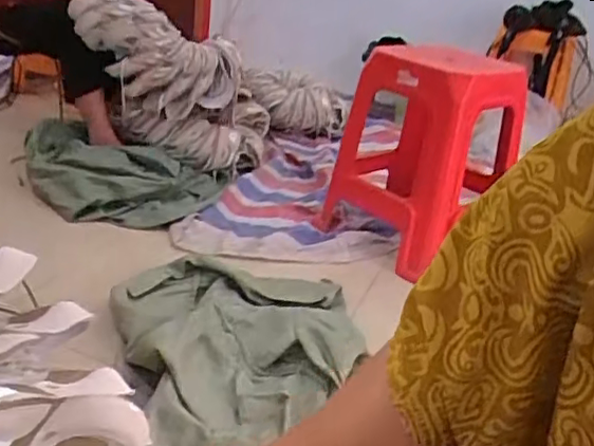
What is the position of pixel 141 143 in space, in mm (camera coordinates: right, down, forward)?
(-443, -227, 1786)

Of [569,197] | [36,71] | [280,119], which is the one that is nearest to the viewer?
[569,197]

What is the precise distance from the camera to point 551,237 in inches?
9.06

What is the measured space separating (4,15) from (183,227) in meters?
0.79

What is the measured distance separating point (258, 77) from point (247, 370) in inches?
47.78

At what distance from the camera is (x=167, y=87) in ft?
5.55

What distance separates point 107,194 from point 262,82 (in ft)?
2.30

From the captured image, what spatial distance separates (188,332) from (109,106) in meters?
0.88

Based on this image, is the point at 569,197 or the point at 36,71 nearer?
the point at 569,197

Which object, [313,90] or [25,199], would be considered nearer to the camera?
[25,199]

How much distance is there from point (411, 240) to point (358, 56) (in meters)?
1.14

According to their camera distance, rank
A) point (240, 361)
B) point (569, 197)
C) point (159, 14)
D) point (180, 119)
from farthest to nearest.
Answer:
point (180, 119), point (159, 14), point (240, 361), point (569, 197)

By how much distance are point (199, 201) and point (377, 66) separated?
581 mm

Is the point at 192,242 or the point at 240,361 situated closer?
the point at 240,361

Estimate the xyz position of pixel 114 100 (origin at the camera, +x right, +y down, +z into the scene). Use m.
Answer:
(-0.490, -0.328, 1.692)

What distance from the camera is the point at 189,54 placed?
1.67m

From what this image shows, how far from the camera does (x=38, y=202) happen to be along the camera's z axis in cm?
161.1

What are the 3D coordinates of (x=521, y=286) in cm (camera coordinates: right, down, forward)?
(8.7, 2.5, 24.2)

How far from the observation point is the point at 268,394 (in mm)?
997

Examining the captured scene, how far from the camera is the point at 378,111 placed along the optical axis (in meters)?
2.41

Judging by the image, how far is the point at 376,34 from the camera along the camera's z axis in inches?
97.83

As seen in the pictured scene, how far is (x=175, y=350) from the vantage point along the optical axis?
104.9 cm

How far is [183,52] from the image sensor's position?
1.66 metres
